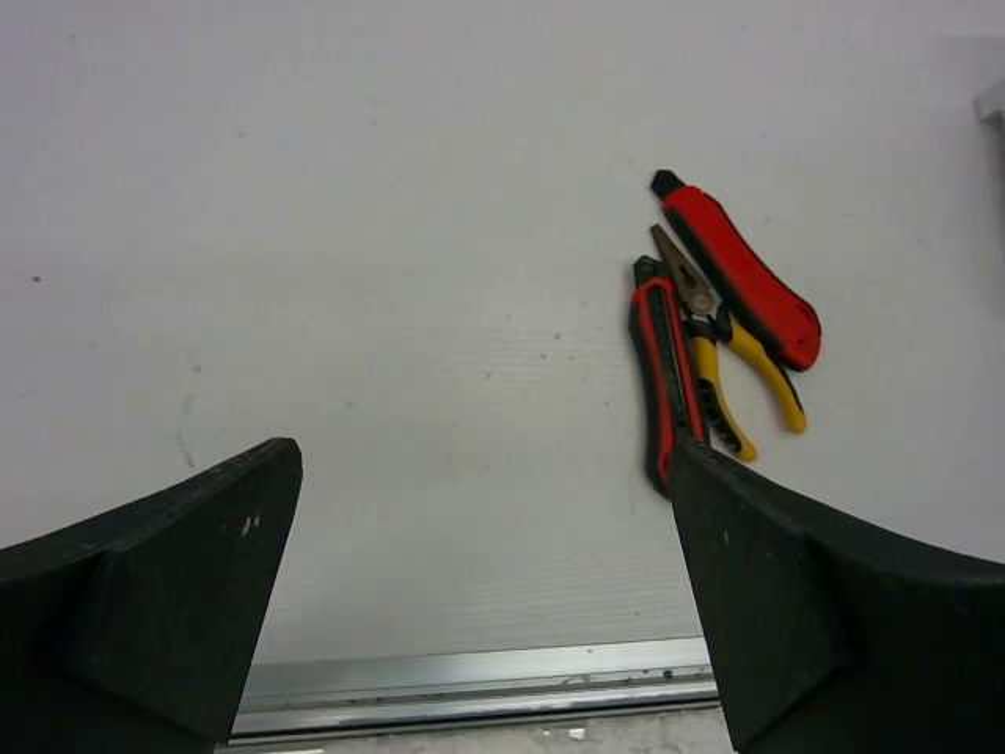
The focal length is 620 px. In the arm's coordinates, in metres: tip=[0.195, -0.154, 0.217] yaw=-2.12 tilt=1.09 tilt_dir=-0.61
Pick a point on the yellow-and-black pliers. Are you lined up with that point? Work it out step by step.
Yellow-and-black pliers: at (710, 325)
Going straight down, the gripper lands at: (457, 487)
Gap right in the image ≈ 0.158 m
Gap up in the image ≈ 0.100 m
Image right, in the arm's axes = (cos(yaw), sin(yaw)) = (cos(-2.12), sin(-2.12)) = (-0.522, -0.853)
Image up, in the arm's axes = (-sin(yaw), cos(yaw)) = (0.853, -0.522)
Move = gap right * image right + gap up * image up = 0.158 * (-0.522, -0.853) + 0.100 * (0.853, -0.522) = (0.003, -0.187) m
New position = tip + move = (0.195, -0.154) + (0.003, -0.187) = (0.198, -0.341) m
Length of the move = sqrt(0.003^2 + (-0.187)^2) = 0.187 m
Lined up (within 0.02 m)? 0.187 >= 0.02, so no
